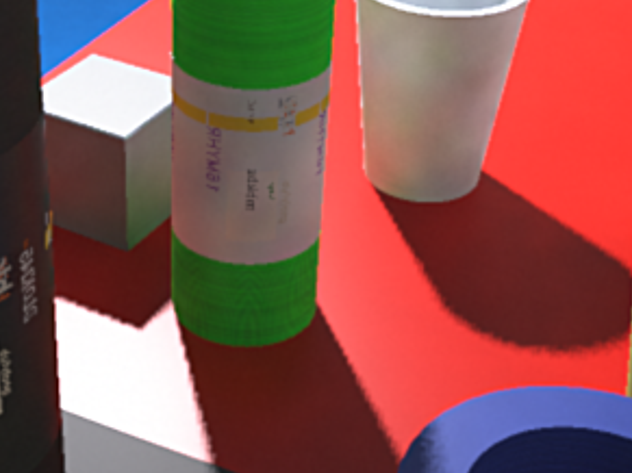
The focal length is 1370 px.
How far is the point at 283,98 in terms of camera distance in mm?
488

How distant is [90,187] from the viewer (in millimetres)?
588

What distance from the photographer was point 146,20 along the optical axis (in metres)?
0.798

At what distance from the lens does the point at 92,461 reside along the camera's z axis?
1.592ft

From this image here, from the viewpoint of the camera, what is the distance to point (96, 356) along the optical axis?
0.536 metres

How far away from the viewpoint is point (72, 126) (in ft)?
1.888

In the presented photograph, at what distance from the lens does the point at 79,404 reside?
0.511 metres

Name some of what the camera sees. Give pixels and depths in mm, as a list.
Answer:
- cube (109, 150): 572 mm

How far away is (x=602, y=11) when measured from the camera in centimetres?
83.7
